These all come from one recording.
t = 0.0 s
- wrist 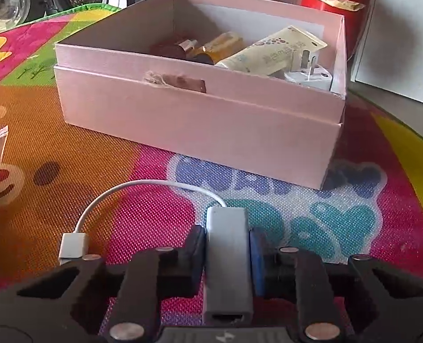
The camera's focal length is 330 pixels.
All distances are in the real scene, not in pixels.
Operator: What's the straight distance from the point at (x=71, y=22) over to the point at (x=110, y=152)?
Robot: Around 328 millimetres.
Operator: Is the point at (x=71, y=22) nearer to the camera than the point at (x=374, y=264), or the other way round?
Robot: The point at (x=374, y=264) is closest.
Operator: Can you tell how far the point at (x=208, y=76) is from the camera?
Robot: 180 millimetres or so.
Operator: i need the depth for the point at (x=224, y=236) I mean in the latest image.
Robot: Approximately 127 millimetres.
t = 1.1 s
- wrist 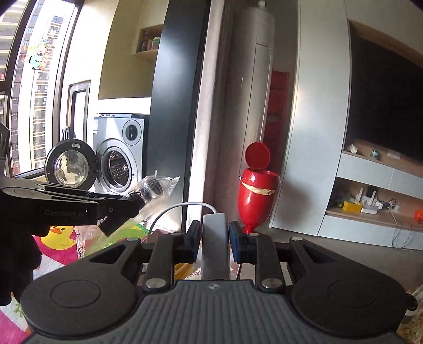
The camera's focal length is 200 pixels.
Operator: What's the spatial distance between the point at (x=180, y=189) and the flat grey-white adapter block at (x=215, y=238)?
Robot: Estimated: 1211 millimetres.
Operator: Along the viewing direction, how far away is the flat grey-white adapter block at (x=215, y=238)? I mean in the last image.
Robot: 119 millimetres or so.
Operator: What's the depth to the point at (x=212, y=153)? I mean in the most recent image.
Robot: Looks like 1284 millimetres.
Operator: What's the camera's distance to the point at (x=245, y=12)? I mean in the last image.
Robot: Approximately 1073 millimetres.
